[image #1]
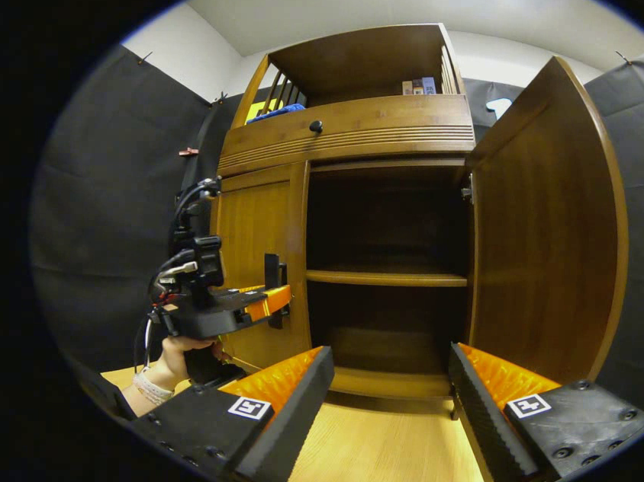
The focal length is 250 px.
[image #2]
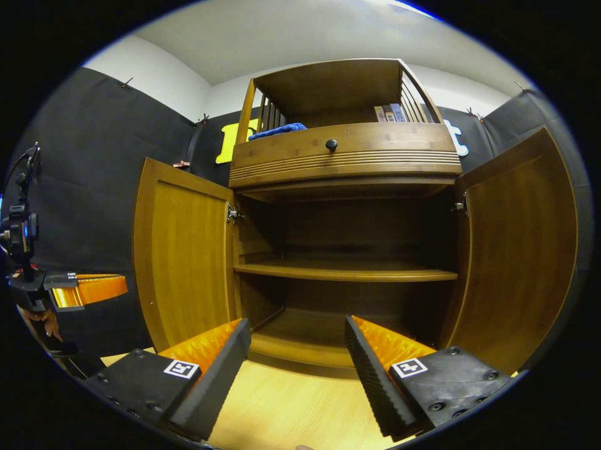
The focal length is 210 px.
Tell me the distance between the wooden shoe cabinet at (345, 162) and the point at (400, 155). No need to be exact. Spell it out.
Twelve centimetres.
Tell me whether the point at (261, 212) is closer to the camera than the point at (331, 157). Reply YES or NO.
NO.
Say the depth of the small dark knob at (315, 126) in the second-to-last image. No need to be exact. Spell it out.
Forty-two centimetres.
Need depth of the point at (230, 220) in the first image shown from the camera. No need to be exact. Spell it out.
Fifty-two centimetres.
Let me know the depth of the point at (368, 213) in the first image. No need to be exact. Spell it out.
Seventy-six centimetres.
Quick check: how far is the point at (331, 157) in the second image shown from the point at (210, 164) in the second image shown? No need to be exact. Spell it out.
Ninety-two centimetres.
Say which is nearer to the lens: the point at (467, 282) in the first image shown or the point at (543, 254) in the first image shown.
The point at (543, 254) in the first image shown.
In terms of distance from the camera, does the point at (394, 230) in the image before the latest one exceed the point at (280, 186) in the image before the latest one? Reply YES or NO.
YES.
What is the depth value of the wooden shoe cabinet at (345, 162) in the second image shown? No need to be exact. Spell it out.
Forty centimetres.
